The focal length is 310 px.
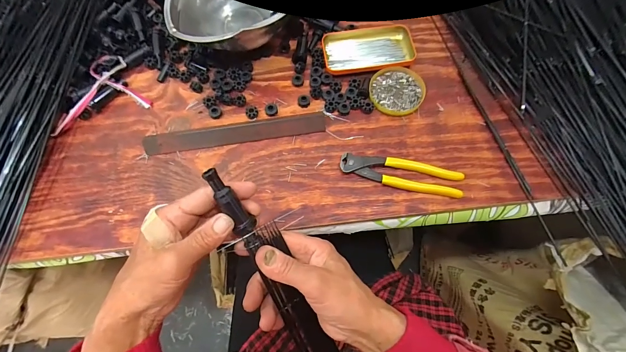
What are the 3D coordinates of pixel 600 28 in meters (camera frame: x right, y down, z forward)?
(0.433, -0.223, 0.462)

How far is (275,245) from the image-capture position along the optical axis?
0.974ft

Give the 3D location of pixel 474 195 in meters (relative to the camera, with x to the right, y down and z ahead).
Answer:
(0.220, 0.027, 0.417)

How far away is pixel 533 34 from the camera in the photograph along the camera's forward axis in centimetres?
48.0

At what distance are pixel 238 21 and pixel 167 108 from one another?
7.71 inches

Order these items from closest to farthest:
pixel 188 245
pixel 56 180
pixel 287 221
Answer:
pixel 188 245 → pixel 287 221 → pixel 56 180

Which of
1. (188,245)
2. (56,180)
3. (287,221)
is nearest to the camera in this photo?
(188,245)

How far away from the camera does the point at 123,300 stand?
0.24 m

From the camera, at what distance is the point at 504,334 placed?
0.64 m

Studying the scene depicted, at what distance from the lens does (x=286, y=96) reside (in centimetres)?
49.0

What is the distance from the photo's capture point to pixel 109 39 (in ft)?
1.70

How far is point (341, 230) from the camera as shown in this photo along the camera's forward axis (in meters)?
0.43

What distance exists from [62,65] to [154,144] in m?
0.22

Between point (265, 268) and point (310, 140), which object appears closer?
point (265, 268)

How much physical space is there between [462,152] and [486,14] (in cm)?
26.6

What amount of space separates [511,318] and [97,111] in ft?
2.88

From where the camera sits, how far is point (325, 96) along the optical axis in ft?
1.56

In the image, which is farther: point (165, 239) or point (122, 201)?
point (122, 201)

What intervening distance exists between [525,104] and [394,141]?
8.03 inches

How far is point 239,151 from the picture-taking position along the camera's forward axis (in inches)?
17.88

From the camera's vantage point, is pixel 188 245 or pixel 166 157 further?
pixel 166 157

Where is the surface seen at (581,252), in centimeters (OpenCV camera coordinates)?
(45.1, 12.9, 51.5)

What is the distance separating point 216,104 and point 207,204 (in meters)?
0.25
